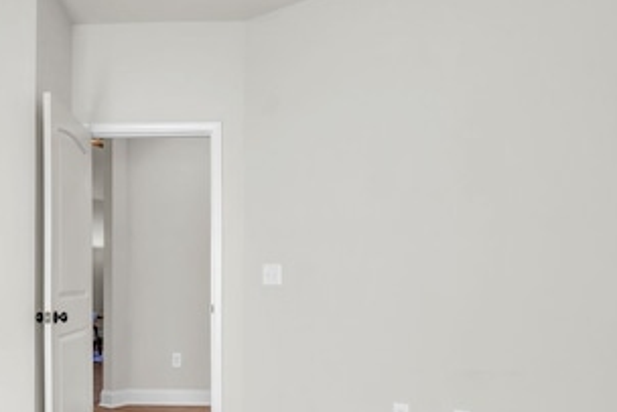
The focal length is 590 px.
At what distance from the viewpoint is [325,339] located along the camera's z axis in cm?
342

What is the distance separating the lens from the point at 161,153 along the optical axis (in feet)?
17.3

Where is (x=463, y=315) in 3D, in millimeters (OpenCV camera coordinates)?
(760, 562, 3043)

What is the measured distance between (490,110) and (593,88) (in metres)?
0.43

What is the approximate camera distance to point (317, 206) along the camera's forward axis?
139 inches

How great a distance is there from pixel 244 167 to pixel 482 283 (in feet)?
5.30

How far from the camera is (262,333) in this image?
363 centimetres

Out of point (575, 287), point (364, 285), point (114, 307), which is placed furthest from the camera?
point (114, 307)

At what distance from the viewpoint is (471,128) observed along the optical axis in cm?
314

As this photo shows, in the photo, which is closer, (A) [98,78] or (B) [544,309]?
(B) [544,309]

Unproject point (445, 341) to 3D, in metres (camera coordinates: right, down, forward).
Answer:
(0.68, 0.71, 3.07)

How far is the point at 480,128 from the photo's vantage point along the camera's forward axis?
3.12m

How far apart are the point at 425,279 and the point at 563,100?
1029 millimetres

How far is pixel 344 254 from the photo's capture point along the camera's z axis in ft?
11.2

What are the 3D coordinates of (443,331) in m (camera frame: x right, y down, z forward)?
(0.67, 0.66, 3.08)

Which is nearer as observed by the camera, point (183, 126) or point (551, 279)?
point (551, 279)

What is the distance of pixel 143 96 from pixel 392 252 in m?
1.85

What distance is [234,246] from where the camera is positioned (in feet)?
12.3

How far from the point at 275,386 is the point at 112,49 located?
7.78ft

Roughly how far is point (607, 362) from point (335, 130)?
5.90 ft

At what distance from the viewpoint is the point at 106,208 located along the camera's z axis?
5173mm

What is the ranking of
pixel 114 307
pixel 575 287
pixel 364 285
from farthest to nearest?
pixel 114 307 → pixel 364 285 → pixel 575 287
